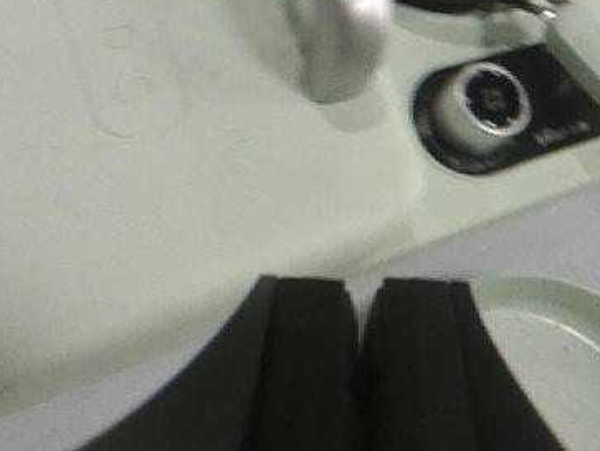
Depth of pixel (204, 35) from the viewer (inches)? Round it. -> 10 inches.
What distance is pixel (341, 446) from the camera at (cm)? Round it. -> 8 centimetres.
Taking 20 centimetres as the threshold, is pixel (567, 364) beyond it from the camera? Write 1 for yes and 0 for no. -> 1
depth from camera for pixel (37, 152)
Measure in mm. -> 225 millimetres.
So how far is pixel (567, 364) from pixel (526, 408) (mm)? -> 300 millimetres.
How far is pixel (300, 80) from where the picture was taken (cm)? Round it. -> 25 centimetres.
